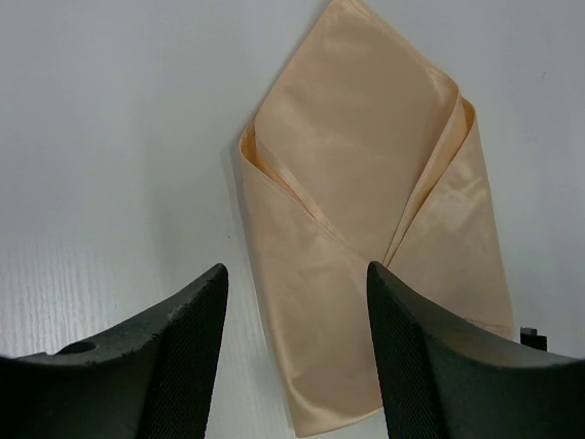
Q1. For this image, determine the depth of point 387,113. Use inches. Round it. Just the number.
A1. 14

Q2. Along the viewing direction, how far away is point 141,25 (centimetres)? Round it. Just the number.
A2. 28

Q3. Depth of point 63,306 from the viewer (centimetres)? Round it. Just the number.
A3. 25

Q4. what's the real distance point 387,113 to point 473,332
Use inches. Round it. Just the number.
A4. 12

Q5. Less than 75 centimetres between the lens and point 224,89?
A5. Yes.

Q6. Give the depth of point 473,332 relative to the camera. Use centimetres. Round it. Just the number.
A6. 8

